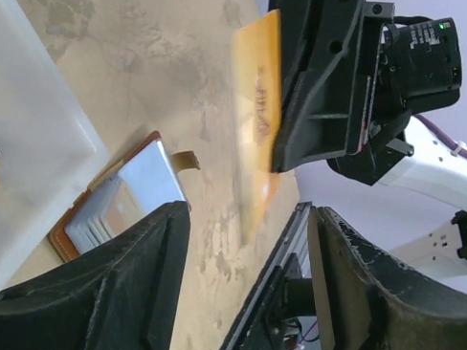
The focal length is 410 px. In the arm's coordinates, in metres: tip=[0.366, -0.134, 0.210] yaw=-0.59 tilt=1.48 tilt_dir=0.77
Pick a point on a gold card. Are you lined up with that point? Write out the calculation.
Gold card: at (255, 43)
Spot straight below the gripper: (4, 247)
Gap right in the image ≈ -0.024 m (measured in the arm's xy plane; from this camera angle, the point appears right of the landing spot)
Gap up in the image ≈ 0.056 m
Image right, in the arm's axes = (cos(yaw), sin(yaw)) = (cos(-0.59), sin(-0.59)) = (0.831, -0.556)
Image up, in the arm's axes = (-sin(yaw), cos(yaw)) = (0.556, 0.831)
Move = gap right × image right + gap up × image up = -0.024 × (0.831, -0.556) + 0.056 × (0.556, 0.831) = (0.011, 0.060) m
Goal = tip + move = (0.366, -0.134) + (0.011, 0.060) = (0.377, -0.074) m
Length of the move = √(0.011² + 0.060²) = 0.061 m
Lined up (within 0.02 m)? 0.061 ≥ 0.02, so no
